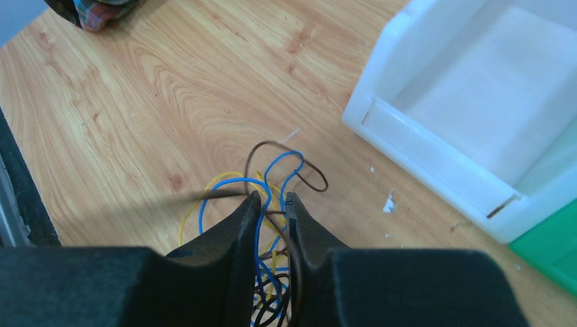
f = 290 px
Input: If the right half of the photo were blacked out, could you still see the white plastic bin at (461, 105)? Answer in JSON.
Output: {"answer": "no"}
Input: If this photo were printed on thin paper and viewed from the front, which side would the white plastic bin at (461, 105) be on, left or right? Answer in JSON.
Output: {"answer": "right"}
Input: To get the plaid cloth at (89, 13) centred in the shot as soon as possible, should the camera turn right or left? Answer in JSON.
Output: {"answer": "left"}
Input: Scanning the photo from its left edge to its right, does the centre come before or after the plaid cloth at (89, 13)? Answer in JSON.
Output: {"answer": "after"}
